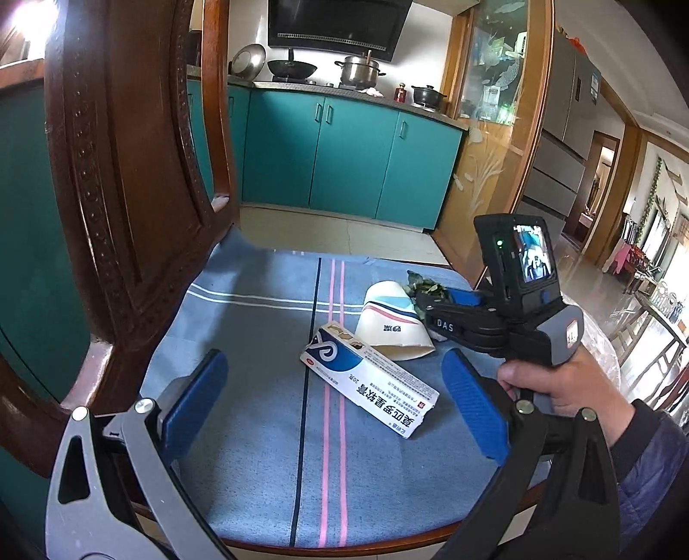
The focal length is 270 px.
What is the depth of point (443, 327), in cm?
20.5
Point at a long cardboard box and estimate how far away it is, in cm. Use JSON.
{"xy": [370, 379], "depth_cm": 22.5}
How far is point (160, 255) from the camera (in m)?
0.193
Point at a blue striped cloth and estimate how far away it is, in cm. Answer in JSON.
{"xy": [267, 431], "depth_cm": 19.5}
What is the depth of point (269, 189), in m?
1.503
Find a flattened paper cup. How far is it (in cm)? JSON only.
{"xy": [394, 323], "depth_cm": 28.1}
